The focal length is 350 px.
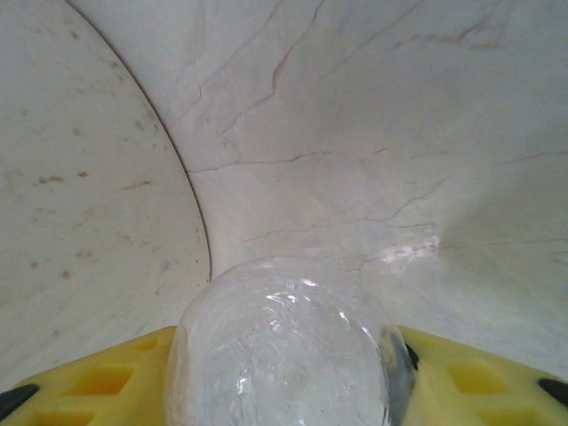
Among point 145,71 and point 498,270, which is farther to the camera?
point 145,71

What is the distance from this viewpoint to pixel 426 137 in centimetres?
8.1

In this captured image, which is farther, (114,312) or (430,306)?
(114,312)

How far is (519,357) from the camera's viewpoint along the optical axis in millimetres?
94

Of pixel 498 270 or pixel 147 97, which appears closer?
pixel 498 270

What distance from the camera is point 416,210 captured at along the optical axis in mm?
92

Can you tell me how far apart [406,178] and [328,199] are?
27 mm

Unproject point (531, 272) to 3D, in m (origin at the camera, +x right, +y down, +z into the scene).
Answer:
(0.059, 0.014, 0.081)

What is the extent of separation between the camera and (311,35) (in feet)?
0.282

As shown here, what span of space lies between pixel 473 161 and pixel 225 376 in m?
0.072

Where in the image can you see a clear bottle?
[284, 354]

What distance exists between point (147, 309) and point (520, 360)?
0.139 metres

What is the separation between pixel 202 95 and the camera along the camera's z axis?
12.3 cm

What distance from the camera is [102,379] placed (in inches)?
2.78

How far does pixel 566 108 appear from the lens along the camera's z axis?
0.062m

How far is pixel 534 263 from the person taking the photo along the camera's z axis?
0.259 ft

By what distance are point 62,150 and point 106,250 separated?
1.55 inches

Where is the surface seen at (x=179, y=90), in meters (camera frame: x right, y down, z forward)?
(-0.037, -0.046, 0.129)
